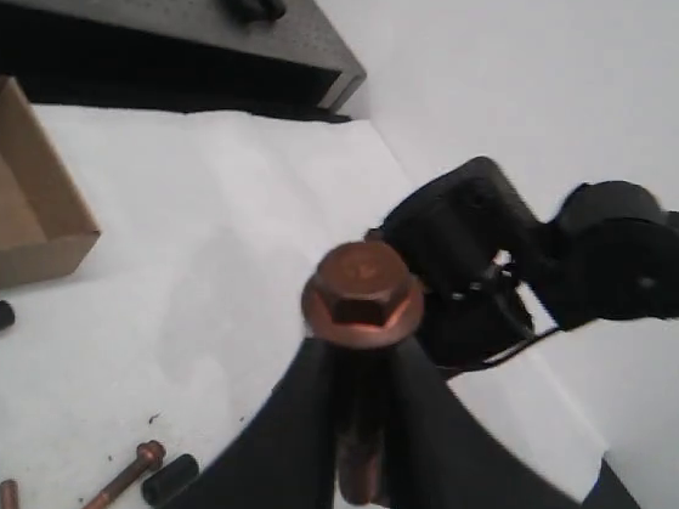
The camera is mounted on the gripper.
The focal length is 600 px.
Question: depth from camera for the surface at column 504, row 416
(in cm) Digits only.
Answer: 70.0

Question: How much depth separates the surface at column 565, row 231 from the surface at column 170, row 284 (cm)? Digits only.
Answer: 17.5

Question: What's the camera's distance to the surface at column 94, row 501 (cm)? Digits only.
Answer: 36.2

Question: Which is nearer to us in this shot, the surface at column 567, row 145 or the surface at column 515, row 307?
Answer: surface at column 515, row 307

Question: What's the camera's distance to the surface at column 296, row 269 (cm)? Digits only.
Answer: 61.7

